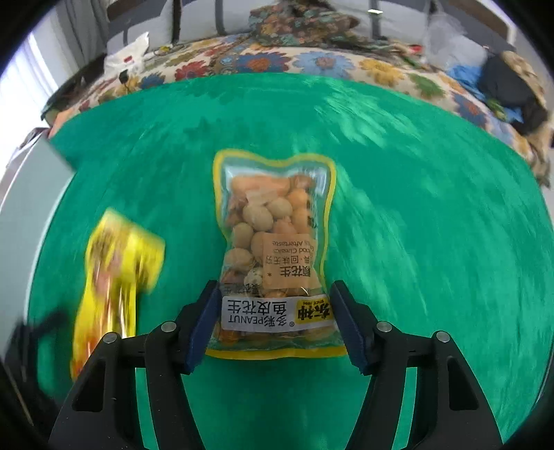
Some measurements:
Operator: What depth does the camera see the green tablecloth seen at (416, 242) at?
A: 8cm B: 14cm
Robot: B
Operator: Is the distance from the camera to pixel (405, 178) smaller than the distance from the camera to pixel (202, 352)?
A: No B: Yes
Robot: A
Operator: For the peanut bag seen at (274, 249) and pixel (97, 149), which is farther from the camera?
A: pixel (97, 149) B: the peanut bag seen at (274, 249)
Robot: A
Operator: Which one is farther, camera-wise: pixel (303, 106) or pixel (423, 192)?
A: pixel (423, 192) B: pixel (303, 106)
Robot: B
Operator: How far is pixel (311, 204) from me, looking through this camera?
A: 58cm B: 21cm C: 35cm D: 13cm
Robot: D
Operator: Give me the depth of pixel (439, 191).
A: 8cm B: 16cm
Robot: B
